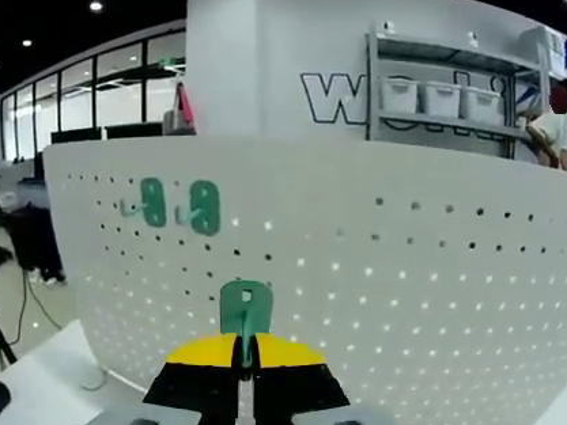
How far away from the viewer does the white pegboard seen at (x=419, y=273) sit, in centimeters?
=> 19.2 cm
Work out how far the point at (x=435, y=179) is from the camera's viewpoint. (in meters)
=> 0.171 m
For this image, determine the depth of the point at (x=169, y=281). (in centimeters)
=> 25.2 cm
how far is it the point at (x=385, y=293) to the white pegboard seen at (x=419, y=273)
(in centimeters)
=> 3.0 cm
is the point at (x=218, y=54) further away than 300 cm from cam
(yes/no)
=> No
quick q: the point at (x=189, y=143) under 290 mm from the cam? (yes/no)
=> Yes
